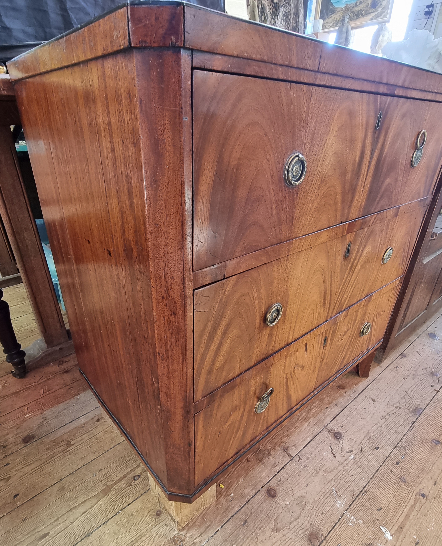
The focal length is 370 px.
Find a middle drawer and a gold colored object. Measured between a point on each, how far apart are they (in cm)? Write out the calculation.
Middle drawer: at (296, 296), depth ≈ 78.3 cm
Gold colored object: at (419, 148), depth ≈ 85.3 cm
Offset in the image plane ≈ 44.6 cm
Depth offset = 85.3 - 78.3 = 7.0 cm
Distance = sqrt(offset in the image plane^2 + depth offset^2) = sqrt(44.6^2 + 7.0^2) = 45.1 cm
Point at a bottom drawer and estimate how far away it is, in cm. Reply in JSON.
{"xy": [284, 380], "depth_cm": 89.2}
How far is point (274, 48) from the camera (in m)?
0.521
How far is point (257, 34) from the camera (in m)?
0.499
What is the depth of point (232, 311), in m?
0.664
